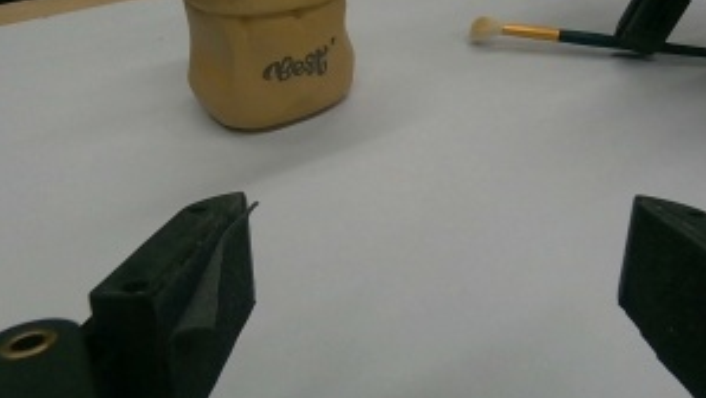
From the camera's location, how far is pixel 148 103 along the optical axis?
0.288 m

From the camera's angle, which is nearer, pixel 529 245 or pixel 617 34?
pixel 529 245

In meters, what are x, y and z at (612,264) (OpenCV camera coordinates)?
(0.102, 0.026, 0.196)

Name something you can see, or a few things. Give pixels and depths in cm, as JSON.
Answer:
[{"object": "pot", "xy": [271, 29], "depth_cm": 23.0}, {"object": "brush", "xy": [546, 31], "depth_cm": 31.1}]

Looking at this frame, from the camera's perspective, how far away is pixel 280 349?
0.570 feet

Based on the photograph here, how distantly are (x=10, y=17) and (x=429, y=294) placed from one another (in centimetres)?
40.9

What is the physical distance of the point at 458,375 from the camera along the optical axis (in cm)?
16.4

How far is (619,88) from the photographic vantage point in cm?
29.0

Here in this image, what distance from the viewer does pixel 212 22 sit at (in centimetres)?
22.9

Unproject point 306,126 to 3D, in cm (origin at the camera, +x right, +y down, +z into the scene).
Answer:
(-2.3, -3.7, 26.7)

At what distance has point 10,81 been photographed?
30.6cm

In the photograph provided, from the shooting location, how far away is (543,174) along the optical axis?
9.30 inches

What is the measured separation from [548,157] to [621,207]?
4.2cm

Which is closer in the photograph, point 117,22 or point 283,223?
point 283,223

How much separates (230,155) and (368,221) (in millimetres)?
79

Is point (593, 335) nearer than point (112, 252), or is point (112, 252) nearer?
point (593, 335)

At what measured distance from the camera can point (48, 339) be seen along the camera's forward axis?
6.6 centimetres

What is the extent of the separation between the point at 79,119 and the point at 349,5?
0.199 meters
